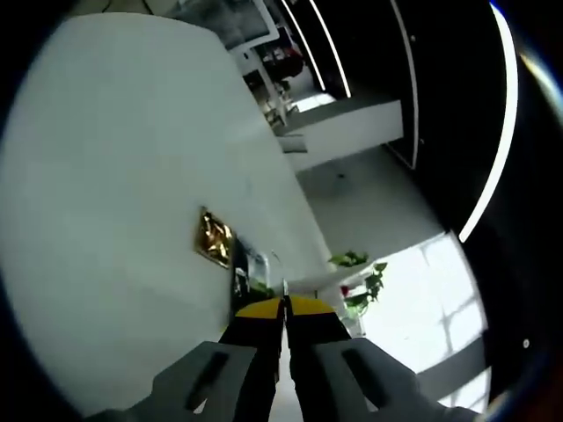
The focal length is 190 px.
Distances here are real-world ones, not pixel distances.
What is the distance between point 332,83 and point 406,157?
3.814m

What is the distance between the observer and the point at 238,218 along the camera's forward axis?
0.287 m

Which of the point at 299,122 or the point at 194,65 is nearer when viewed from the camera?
the point at 194,65

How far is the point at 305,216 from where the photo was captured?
971mm

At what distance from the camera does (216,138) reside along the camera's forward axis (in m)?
0.294

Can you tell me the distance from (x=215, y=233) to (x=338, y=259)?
1044 mm

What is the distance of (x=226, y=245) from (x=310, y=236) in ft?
2.294

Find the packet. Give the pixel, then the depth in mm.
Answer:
(246, 276), 242 mm

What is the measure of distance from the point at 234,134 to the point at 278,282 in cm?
32.3

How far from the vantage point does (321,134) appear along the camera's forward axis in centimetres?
256.3

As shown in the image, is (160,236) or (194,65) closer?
(160,236)

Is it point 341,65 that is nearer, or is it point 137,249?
point 137,249

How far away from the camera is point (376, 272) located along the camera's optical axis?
1.011m

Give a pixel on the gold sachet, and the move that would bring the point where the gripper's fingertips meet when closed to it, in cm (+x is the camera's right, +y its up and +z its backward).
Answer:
[214,237], offset (-8.1, 1.8, -8.4)

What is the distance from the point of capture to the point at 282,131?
258.2cm

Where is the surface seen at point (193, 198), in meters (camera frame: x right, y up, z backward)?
(-0.105, 0.014, -0.196)

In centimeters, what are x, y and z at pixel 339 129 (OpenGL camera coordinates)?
(80.4, 119.7, -250.6)

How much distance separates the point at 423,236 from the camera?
222.1cm

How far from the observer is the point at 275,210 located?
1.610 feet
